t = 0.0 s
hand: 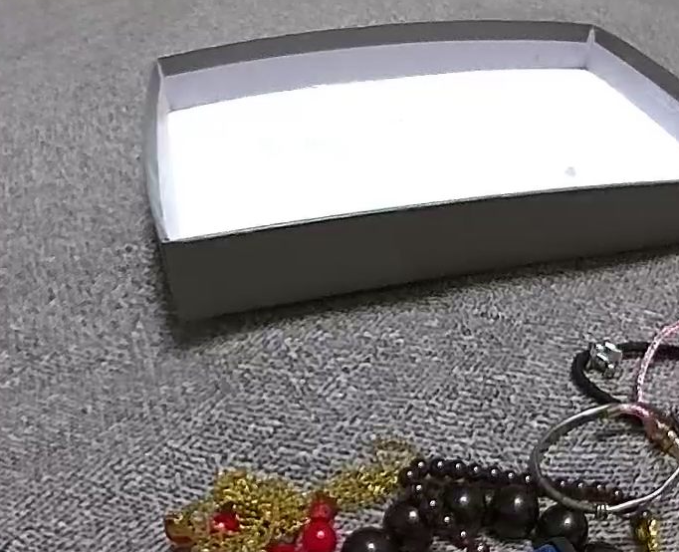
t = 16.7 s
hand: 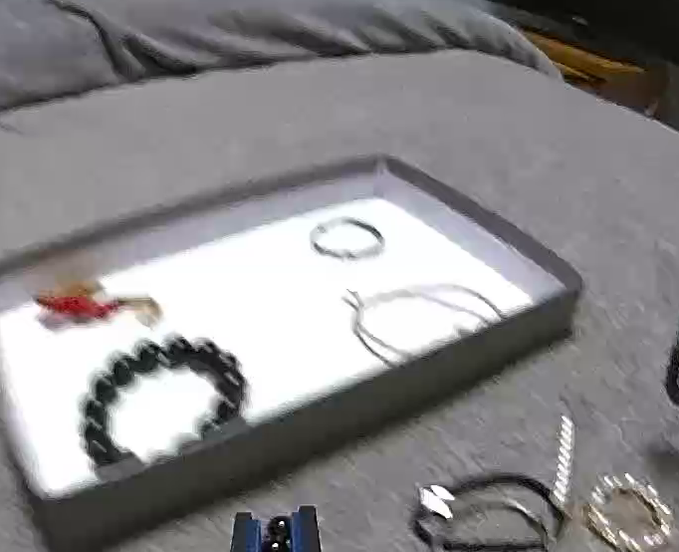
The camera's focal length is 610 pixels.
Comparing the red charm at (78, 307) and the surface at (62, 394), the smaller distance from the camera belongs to the surface at (62, 394).
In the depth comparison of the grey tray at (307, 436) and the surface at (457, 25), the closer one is the grey tray at (307, 436).
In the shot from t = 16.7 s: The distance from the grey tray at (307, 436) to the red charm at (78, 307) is 6.5 inches.
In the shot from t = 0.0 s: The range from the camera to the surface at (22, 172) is 11.9 inches.
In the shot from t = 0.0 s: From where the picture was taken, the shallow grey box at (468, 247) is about 8.7 inches away.
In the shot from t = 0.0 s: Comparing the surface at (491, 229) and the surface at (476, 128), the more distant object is the surface at (476, 128).
